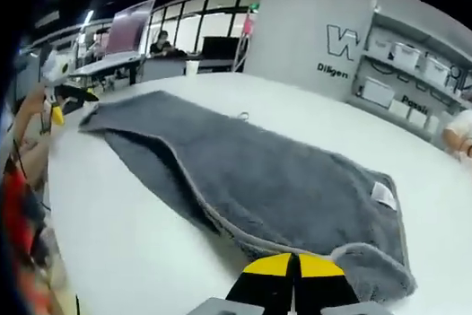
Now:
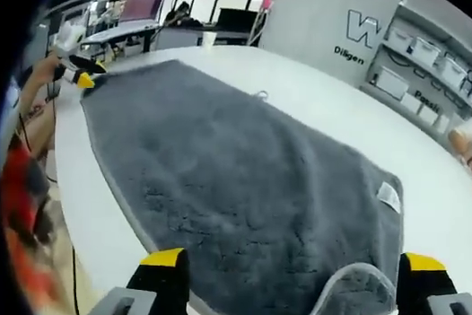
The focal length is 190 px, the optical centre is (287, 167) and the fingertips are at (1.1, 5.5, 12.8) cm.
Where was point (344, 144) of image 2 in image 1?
[329, 151]
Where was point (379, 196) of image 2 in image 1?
[373, 197]
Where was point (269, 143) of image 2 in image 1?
[255, 157]
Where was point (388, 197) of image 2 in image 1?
[383, 196]
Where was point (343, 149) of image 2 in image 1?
[329, 156]
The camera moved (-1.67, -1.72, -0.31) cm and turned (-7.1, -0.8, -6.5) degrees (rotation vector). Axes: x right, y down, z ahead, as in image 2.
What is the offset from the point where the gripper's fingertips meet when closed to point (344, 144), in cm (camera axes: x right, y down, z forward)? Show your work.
In image 1: (329, 151)
Lens distortion: too large to triangulate
Estimated depth ~ 35.5 cm
Right of the camera ~ 11.0 cm
Down from the camera ~ -4.6 cm
Offset = (right, down, depth) - fingertips = (11.0, -4.6, 35.5) - (1.1, 5.5, 12.8) = (9.9, -10.1, 22.7) cm
Between the fingers? no
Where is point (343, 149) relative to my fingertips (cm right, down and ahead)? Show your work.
In image 1: (329, 156)
Lens distortion: too large to triangulate
Estimated depth ~ 33.6 cm
Right of the camera ~ 10.2 cm
Down from the camera ~ -3.3 cm
Offset = (right, down, depth) - fingertips = (10.2, -3.3, 33.6) - (1.1, 5.5, 12.8) = (9.1, -8.8, 20.8) cm
Between the fingers? no
